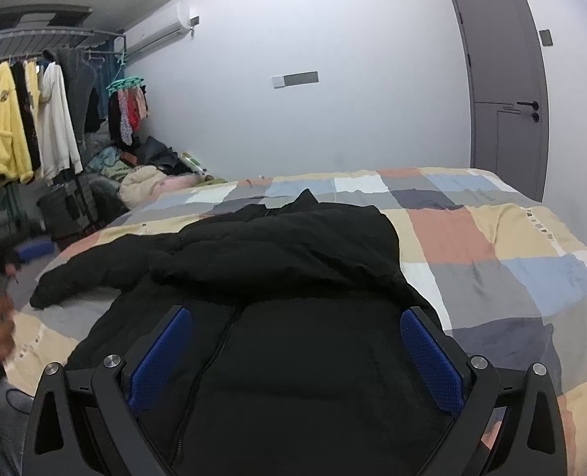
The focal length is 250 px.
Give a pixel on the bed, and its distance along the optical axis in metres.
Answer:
(500,248), 0.400 metres

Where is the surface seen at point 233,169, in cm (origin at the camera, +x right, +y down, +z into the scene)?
(-50.2, -57.8, 201.9)

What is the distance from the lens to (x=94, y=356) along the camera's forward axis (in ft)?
0.890

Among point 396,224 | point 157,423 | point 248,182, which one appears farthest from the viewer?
point 248,182

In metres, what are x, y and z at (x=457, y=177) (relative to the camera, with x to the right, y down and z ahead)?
(0.623, -0.227, 0.788)

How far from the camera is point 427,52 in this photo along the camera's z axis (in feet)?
4.321

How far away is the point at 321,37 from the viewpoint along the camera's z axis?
4.663 ft

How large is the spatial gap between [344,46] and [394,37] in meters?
0.402

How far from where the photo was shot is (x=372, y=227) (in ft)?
1.264

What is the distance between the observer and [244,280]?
0.347 metres

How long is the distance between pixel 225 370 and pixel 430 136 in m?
2.038

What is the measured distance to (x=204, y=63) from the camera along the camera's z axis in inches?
63.19

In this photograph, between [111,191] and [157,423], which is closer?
[157,423]

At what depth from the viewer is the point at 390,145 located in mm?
1741

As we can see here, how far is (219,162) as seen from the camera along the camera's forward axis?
200.4 cm

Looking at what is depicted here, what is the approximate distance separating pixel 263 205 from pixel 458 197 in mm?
581

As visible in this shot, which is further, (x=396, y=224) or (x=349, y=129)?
(x=349, y=129)

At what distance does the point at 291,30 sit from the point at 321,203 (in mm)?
1699

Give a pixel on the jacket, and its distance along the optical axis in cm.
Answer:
(278, 289), 34.8 cm
